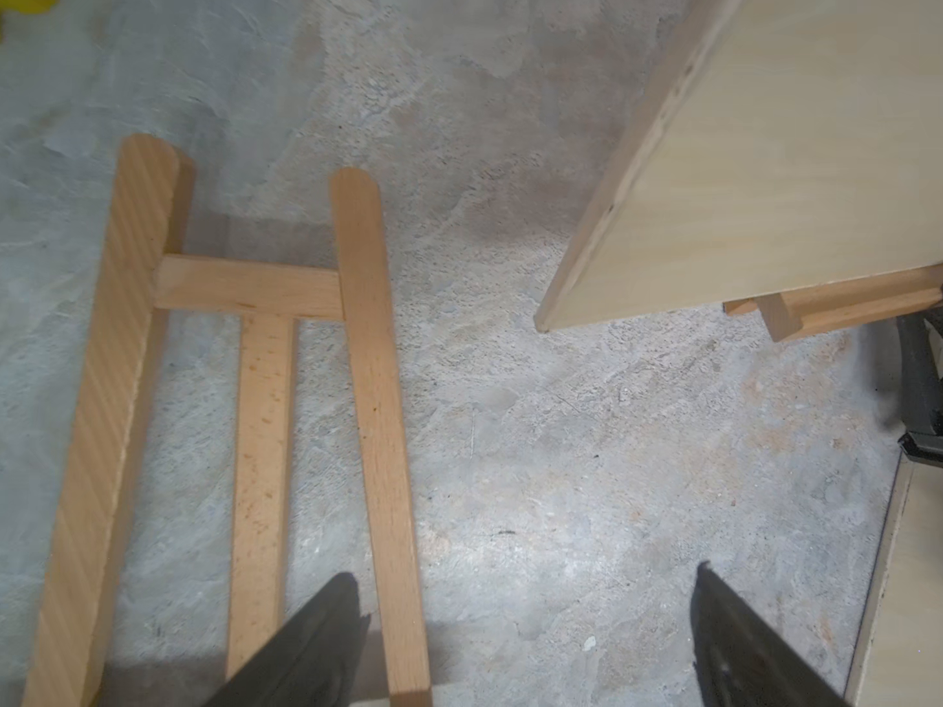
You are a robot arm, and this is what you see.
> Does the wooden easel near (152, 279) lie on the left-hand or right-hand side of the gripper?
left
> Looking through the gripper camera, what's the vertical distance between the gripper's aim line and the wooden easel near (152, 279) (centimeters)? A rough figure will do. Say it as you would aloud.
four centimetres up
> From this vantage point, how far off is the wooden easel near (152, 279) (centimeters)? A rough figure will do. Say it as you would aloud.
fifteen centimetres
